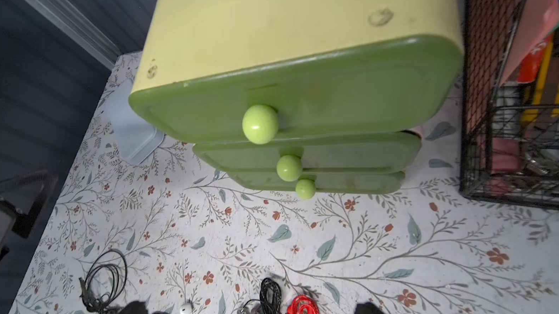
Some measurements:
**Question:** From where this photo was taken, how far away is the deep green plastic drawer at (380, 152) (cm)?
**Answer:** roughly 18.0 cm

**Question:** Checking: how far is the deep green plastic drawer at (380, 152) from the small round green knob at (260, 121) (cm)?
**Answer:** roughly 9.9 cm

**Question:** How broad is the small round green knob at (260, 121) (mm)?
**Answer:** roughly 22 mm

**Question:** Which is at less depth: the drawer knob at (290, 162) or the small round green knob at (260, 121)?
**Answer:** the small round green knob

